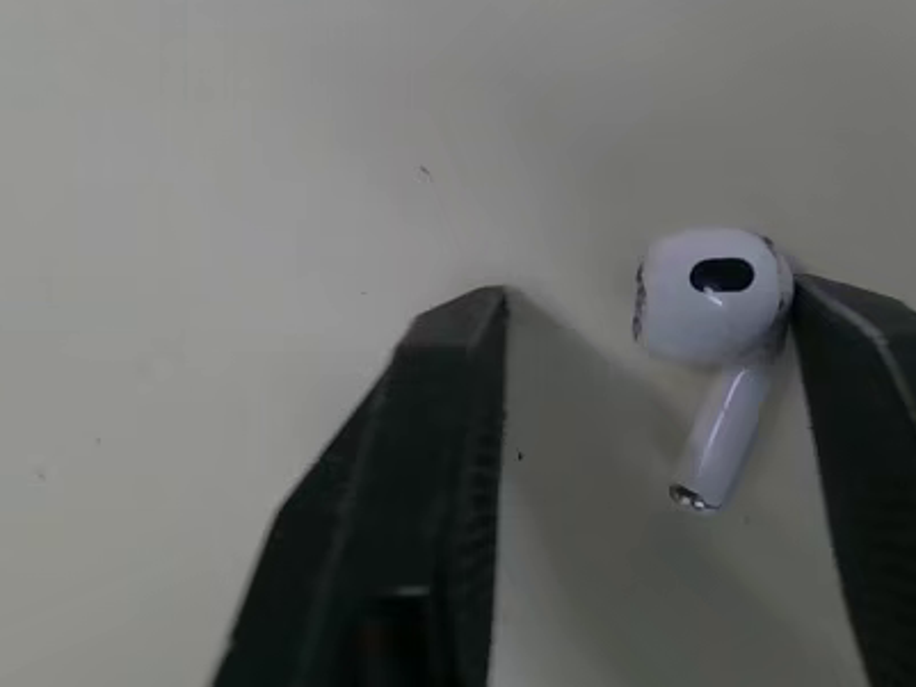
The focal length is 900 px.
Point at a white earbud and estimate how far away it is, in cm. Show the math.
Location: (716, 288)
Edge pixels: (692, 509), (720, 229)
Apparent size = √((720 - 692)² + (509 - 229)²) = 281 px
True size ≈ 3.1 cm
Depth = focal length × true size / apparent size = 900 × 3.1 / 281 = 9.9 cm
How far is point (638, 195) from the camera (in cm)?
10.1
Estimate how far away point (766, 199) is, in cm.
9.9
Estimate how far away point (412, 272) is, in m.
0.10
